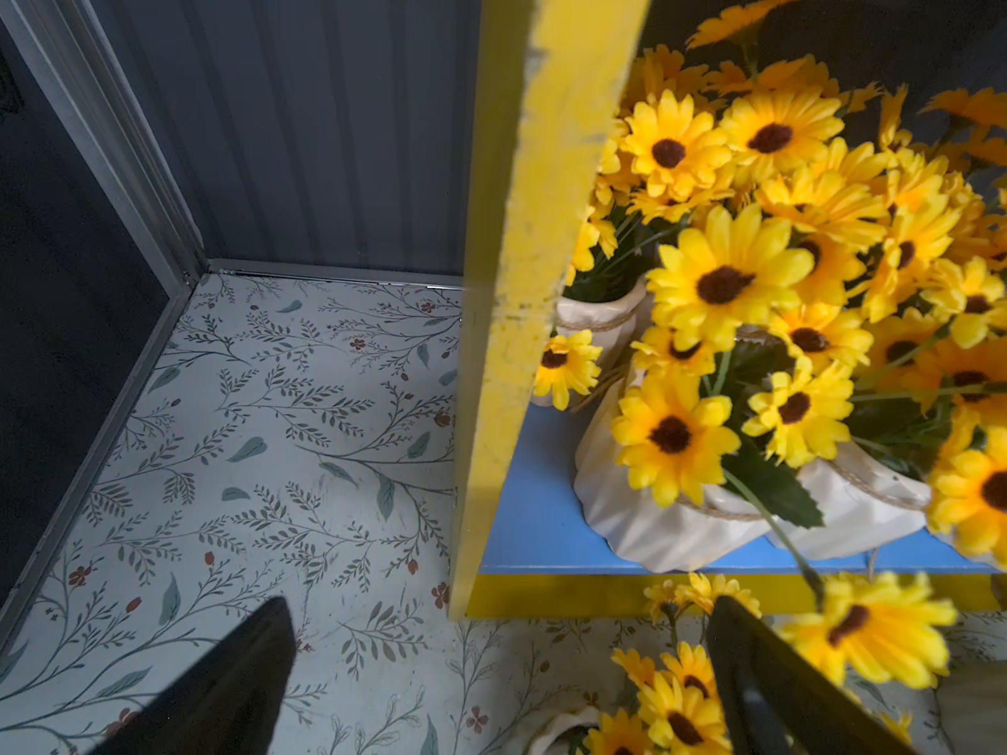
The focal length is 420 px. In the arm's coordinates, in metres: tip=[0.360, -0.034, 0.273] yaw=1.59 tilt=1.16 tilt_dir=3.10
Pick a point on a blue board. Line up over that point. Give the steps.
Blue board: at (542, 538)
Where the gripper would land: (449, 705)
Error right in the image ≈ 0.038 m
Error up in the image ≈ 0.058 m
Image right, in the arm's axes = (cos(yaw), sin(yaw)) = (cos(1.59), sin(1.59)) = (-0.019, 1.000)
Image up, in the arm's axes = (-sin(yaw), cos(yaw)) = (-1.000, -0.019)
Move = error right × image right + error up × image up = 0.038 × (-0.019, 1.000) + 0.058 × (-1.000, -0.019) = (-0.059, 0.037) m
New position = tip + move = (0.360, -0.034) + (-0.059, 0.037) = (0.301, 0.003) m
Distance to move = √((-0.059)² + 0.037²) = 0.070 m
Lined up to begin with (within 0.02 m)? 0.070 ≥ 0.02, so no
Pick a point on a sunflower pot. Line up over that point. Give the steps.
Sunflower pot: at (676, 538)
Where the gripper would land: (449, 705)
Error right in the image ≈ 0.088 m
Error up in the image ≈ 0.045 m
Image right, in the arm's axes = (cos(yaw), sin(yaw)) = (cos(1.59), sin(1.59)) = (-0.019, 1.000)
Image up, in the arm's axes = (-sin(yaw), cos(yaw)) = (-1.000, -0.019)
Move = error right × image right + error up × image up = 0.088 × (-0.019, 1.000) + 0.045 × (-1.000, -0.019) = (-0.047, 0.087) m
New position = tip + move = (0.360, -0.034) + (-0.047, 0.087) = (0.313, 0.053) m
Distance to move = √((-0.047)² + 0.087²) = 0.099 m
Lined up to begin with (within 0.02 m)? 0.099 ≥ 0.02, so no
